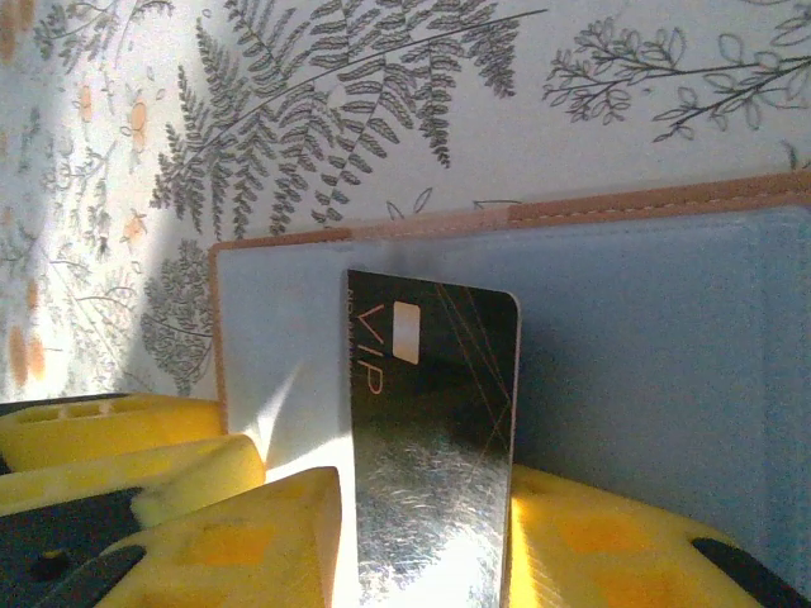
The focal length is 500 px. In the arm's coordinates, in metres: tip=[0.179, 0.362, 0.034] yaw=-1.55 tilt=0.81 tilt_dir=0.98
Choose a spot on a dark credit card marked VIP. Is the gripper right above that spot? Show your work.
Dark credit card marked VIP: pixel (432, 430)
Going straight down, the gripper lands at: (419, 490)
Gap right in the picture ≈ 0.004 m
Gap up in the picture ≈ 0.012 m
Picture right, in the arm's axes = (cos(yaw), sin(yaw)) = (cos(-1.55), sin(-1.55)) = (0.021, -1.000)
Picture up, in the arm's axes = (-sin(yaw), cos(yaw)) = (1.000, 0.021)
Move = gap right * picture right + gap up * picture up = 0.004 * (0.021, -1.000) + 0.012 * (1.000, 0.021) = (0.012, -0.004) m
Goal = tip + move = (0.179, 0.362) + (0.012, -0.004) = (0.191, 0.358) m
Length of the move = sqrt(0.012^2 + (-0.004)^2) = 0.013 m
Lined up (within 0.02 m)? 0.013 < 0.02, so yes
